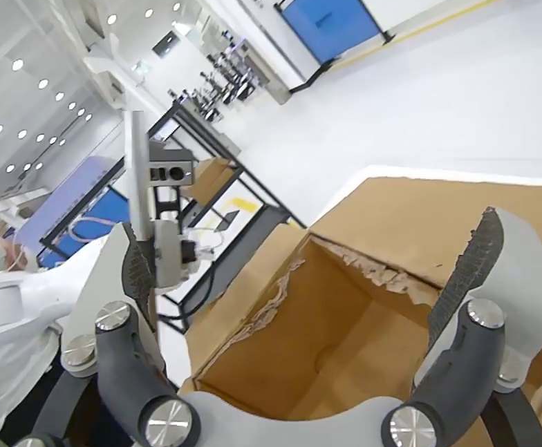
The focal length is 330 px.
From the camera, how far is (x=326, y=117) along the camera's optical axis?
10.293 ft

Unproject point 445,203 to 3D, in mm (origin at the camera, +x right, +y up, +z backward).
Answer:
(158, 16, -296)

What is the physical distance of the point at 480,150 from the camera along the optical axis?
4.603ft

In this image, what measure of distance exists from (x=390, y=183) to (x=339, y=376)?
266 millimetres

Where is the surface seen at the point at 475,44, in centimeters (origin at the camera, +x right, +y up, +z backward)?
(135.0, 119.6, -201.5)

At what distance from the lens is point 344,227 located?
386mm

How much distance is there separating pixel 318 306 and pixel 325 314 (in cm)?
1.7

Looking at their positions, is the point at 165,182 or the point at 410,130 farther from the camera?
the point at 410,130

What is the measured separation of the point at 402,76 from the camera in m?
2.538

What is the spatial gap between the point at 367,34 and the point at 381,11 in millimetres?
329

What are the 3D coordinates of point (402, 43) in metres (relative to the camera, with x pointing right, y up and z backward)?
(1.232, 1.733, -3.007)

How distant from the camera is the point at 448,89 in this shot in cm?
190.9

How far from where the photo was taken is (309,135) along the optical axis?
3130mm

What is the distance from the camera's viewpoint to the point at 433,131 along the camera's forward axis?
176.7cm

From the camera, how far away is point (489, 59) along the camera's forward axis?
5.877 ft

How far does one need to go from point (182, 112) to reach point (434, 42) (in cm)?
225.8

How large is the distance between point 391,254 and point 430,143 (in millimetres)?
1655

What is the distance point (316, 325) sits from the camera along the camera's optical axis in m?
0.458

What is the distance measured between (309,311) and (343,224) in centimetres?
13.6

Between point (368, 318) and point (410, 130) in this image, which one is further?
point (410, 130)
